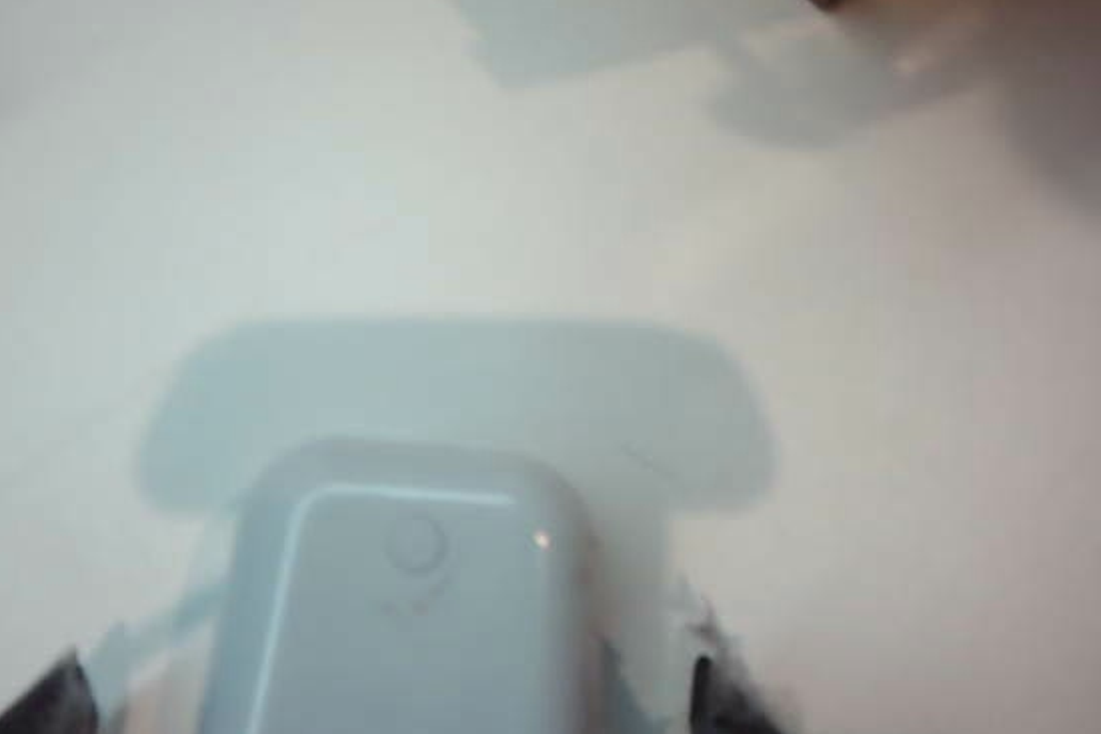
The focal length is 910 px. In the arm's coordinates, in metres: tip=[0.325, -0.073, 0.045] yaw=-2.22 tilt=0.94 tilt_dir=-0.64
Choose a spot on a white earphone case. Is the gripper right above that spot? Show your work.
White earphone case: at (399, 651)
Spot straight below the gripper: (388, 694)
Gap right in the picture ≈ 0.001 m
Gap up in the picture ≈ 0.005 m
Picture right, in the arm's axes = (cos(yaw), sin(yaw)) = (cos(-2.22), sin(-2.22)) = (-0.605, -0.797)
Picture up, in the arm's axes = (-sin(yaw), cos(yaw)) = (0.797, -0.605)
Move = gap right * picture right + gap up * picture up = 0.001 * (-0.605, -0.797) + 0.005 * (0.797, -0.605) = (0.003, -0.004) m
New position = tip + move = (0.325, -0.073) + (0.003, -0.004) = (0.328, -0.077) m
Distance to move = sqrt(0.003^2 + (-0.004)^2) = 0.005 m
Lined up (within 0.02 m)? 0.005 < 0.02, so yes
